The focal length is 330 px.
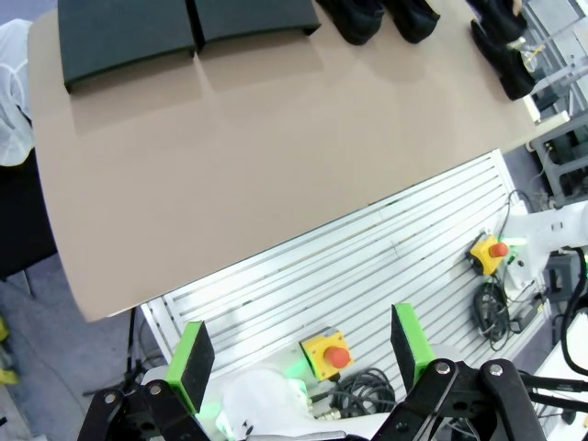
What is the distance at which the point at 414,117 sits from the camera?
63.2 cm

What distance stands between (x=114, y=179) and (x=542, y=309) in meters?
1.18

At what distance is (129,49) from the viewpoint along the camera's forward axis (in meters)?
0.41

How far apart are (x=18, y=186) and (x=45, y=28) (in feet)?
1.89

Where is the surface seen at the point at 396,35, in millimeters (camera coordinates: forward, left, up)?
(660, -235, 441)

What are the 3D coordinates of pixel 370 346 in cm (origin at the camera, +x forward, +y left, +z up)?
(67.3, -16.3, -26.0)

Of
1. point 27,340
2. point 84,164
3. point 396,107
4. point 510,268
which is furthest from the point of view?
point 27,340

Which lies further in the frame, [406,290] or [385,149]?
[406,290]

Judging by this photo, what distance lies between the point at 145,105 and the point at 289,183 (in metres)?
0.27

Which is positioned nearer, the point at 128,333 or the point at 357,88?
the point at 357,88

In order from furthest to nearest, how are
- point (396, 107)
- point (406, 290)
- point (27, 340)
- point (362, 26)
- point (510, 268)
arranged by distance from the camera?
point (27, 340) > point (510, 268) > point (406, 290) > point (396, 107) > point (362, 26)

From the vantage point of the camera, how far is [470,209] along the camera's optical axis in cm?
81.7

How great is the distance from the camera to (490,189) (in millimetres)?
856

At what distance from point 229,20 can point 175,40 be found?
0.10 meters

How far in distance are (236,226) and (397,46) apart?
54.2cm

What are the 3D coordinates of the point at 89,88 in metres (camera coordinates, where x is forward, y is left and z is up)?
(0.446, 0.340, 0.228)

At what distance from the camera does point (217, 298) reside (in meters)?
0.60

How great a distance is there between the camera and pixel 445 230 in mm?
777

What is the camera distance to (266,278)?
632mm

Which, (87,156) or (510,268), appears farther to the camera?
(510,268)

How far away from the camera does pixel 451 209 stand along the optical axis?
79.4 centimetres

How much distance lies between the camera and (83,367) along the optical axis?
110.0 cm

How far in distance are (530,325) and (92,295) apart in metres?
1.13
